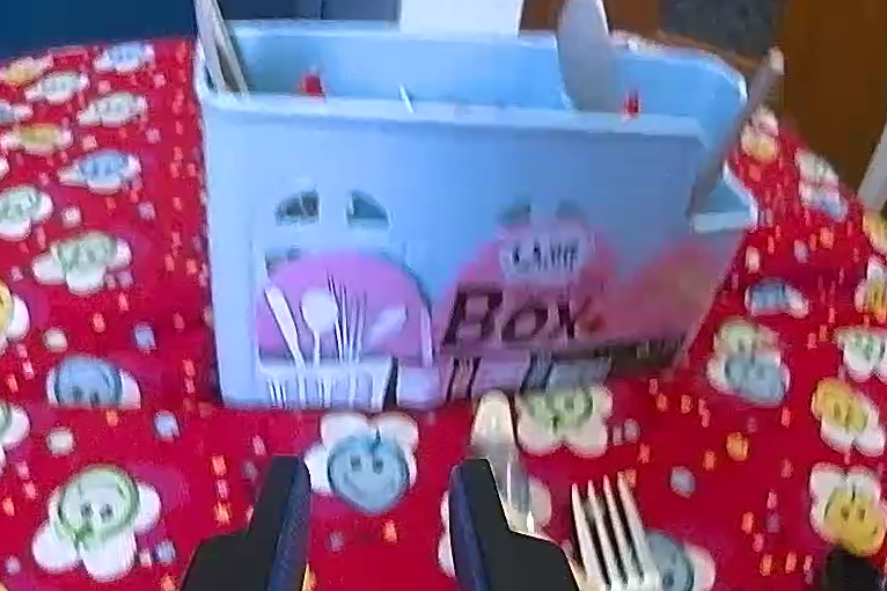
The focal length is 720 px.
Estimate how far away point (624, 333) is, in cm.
25.0
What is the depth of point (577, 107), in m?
0.225
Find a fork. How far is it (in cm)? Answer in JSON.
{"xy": [610, 533], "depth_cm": 20.7}
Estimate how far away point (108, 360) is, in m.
0.261
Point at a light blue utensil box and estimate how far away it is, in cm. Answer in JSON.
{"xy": [424, 235], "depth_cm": 20.0}
